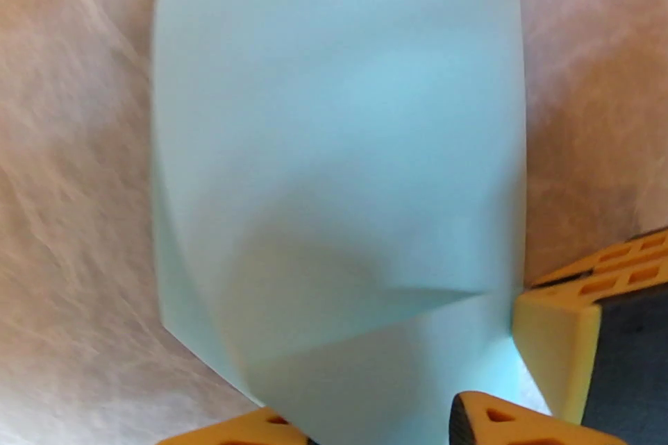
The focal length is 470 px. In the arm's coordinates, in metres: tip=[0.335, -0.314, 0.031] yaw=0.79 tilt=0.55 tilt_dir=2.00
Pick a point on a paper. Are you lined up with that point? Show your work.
Paper: pixel (340, 62)
Spot straight below the gripper: (333, 352)
Offset right in the image ≈ 0.001 m
Offset up in the image ≈ 0.073 m
Image right, in the arm's axes = (cos(yaw), sin(yaw)) = (cos(0.79), sin(0.79)) = (0.704, 0.710)
Image up, in the arm's axes = (-sin(yaw), cos(yaw)) = (-0.710, 0.704)
Move = offset right × image right + offset up × image up = 0.001 × (0.704, 0.710) + 0.073 × (-0.710, 0.704) = (-0.051, 0.052) m
Target = tip + move = (0.335, -0.314) + (-0.051, 0.052) = (0.284, -0.262) m
Distance to move = √((-0.051)² + 0.052²) = 0.073 m
Lined up (within 0.02 m)? 0.073 ≥ 0.02, so no
